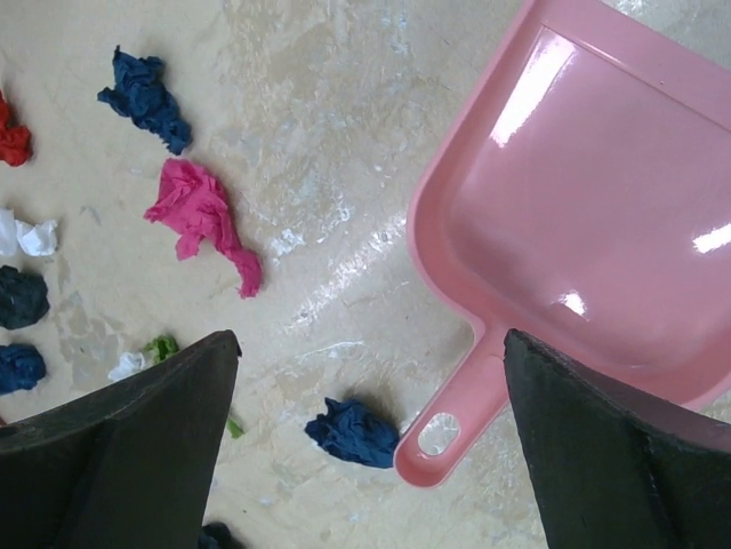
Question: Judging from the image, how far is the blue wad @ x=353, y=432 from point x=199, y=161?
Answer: 17.2 cm

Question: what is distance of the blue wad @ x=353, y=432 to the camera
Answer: 25.7 cm

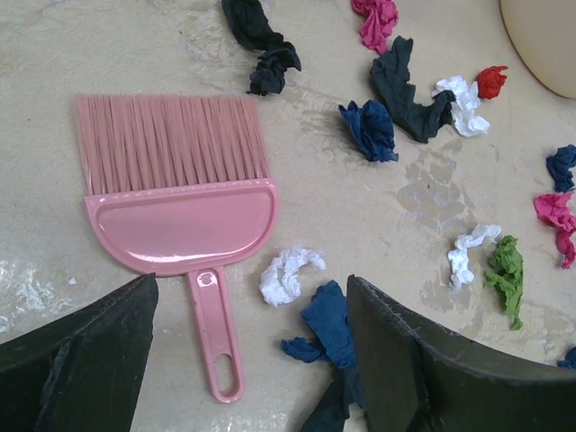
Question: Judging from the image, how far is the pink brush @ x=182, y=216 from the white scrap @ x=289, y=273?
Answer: 7.8 cm

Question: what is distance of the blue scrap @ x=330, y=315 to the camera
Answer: 25.1 cm

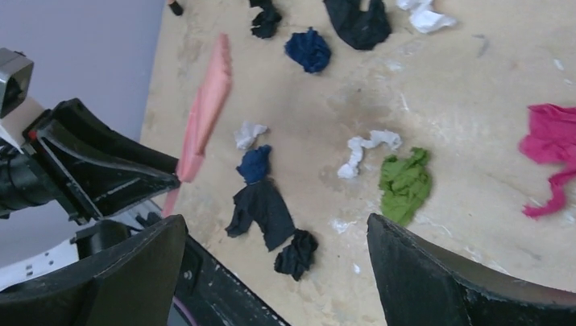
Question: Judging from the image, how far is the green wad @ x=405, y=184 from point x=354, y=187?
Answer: 6.6 cm

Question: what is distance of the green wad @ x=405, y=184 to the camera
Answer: 30.7 cm

